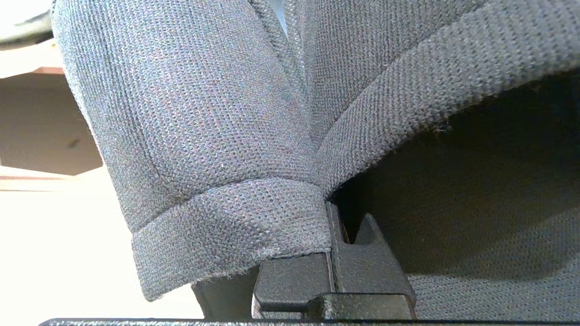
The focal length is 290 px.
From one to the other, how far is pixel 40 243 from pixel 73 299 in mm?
209

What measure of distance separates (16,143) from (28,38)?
42.9cm

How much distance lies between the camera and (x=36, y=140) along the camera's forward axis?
957mm

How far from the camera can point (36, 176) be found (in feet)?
2.87

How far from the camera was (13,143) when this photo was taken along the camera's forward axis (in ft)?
3.08

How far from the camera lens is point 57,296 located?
70.7 centimetres

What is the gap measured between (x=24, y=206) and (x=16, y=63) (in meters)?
0.49

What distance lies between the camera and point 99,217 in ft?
2.81

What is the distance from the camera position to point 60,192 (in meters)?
0.91

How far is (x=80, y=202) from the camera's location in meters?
0.89

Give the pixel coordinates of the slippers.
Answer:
[204,136]

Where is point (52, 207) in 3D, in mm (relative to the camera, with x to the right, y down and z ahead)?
(-710, 130, 872)

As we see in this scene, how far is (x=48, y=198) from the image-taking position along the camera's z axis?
891 millimetres

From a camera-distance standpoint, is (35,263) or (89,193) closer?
(35,263)

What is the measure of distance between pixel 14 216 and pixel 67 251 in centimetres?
22.5

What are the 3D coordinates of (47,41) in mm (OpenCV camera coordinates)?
(-540, -275, 651)
